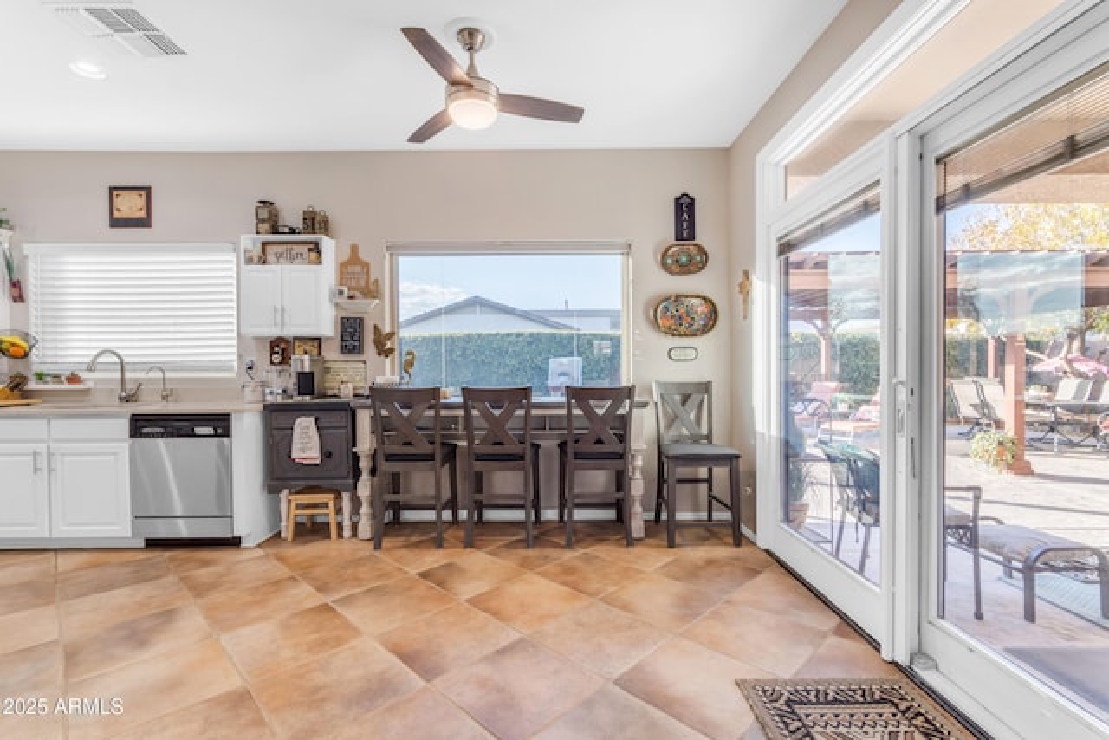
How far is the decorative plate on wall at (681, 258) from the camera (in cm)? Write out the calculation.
Edges: (659, 258), (709, 258)
Real size ≈ 37.7 cm
Size in pixels = 709 - 659 = 50 px
Focal length ≈ 500 px
Depth = focal length × real size / size in pixels = 500 × 37.7 / 50 = 377.0 cm
